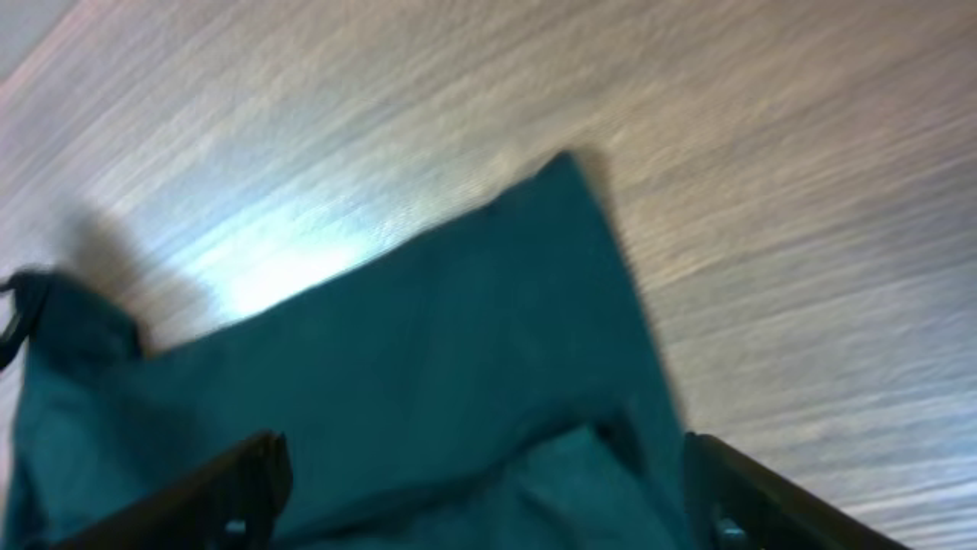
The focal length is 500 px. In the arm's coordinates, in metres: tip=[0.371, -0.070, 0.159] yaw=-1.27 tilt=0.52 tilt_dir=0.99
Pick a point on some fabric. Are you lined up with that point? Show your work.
Fabric: at (452, 379)
Going straight down, the gripper lands at: (599, 333)
Offset right in the picture: about -0.083 m
Offset up in the picture: about -0.032 m
Picture right, in the arm's axes = (cos(yaw), sin(yaw)) = (cos(-1.27), sin(-1.27)) = (0.296, -0.955)
Picture up, in the arm's axes = (-sin(yaw), cos(yaw)) = (0.955, 0.296)
Move = offset right * picture right + offset up * picture up = -0.083 * (0.296, -0.955) + (-0.032) * (0.955, 0.296) = (-0.055, 0.070) m
New position = tip + move = (0.371, -0.070) + (-0.055, 0.070) = (0.316, 0.000) m
Length of the move = sqrt((-0.055)^2 + 0.070^2) = 0.089 m
Lined up (within 0.02 m)? 0.089 >= 0.02, so no
